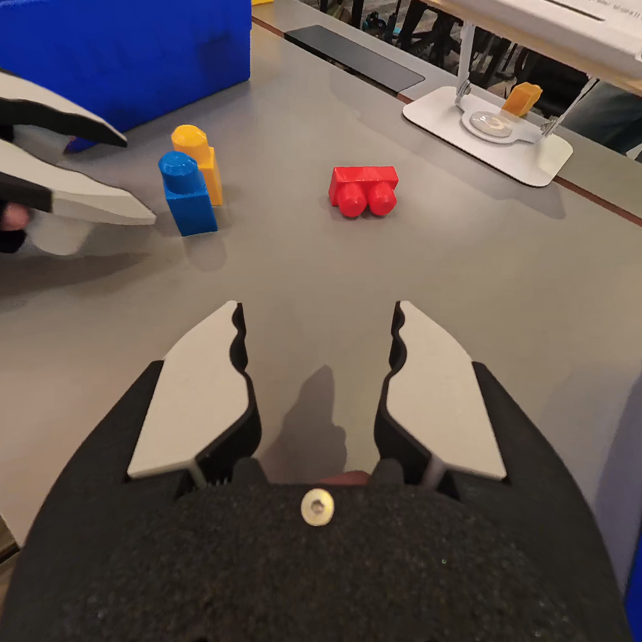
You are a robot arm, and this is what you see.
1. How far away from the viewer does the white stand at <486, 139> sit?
Approximately 37.6 centimeters.
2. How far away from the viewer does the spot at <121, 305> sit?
Approximately 20.0 centimeters.
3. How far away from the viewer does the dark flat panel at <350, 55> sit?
Approximately 47.7 centimeters.
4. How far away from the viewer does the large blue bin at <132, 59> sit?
Approximately 26.1 centimeters.
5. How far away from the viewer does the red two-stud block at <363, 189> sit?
Approximately 26.6 centimeters.
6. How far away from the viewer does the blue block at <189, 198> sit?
Approximately 21.0 centimeters.
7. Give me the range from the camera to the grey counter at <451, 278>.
I'd say 25.3 centimeters.
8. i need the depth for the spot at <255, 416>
It's 7.4 centimeters away.
